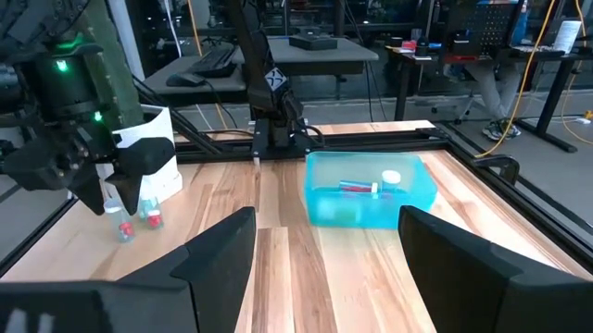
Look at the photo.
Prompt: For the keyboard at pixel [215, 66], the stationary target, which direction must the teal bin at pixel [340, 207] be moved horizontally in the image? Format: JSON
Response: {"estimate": "left"}

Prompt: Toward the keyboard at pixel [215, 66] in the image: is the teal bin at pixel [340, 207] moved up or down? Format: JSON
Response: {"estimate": "up"}

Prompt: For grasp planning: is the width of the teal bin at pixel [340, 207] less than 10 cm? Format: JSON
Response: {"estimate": false}

